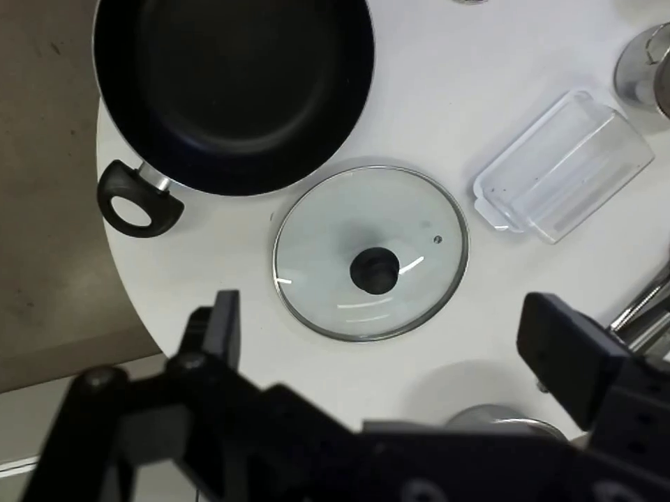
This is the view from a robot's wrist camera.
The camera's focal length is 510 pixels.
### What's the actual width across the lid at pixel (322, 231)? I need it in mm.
246mm

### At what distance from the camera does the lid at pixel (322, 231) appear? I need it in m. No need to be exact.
0.63m

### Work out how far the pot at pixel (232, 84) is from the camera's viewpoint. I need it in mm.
557mm

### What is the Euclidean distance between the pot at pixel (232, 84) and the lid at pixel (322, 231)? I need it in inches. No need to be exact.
8in

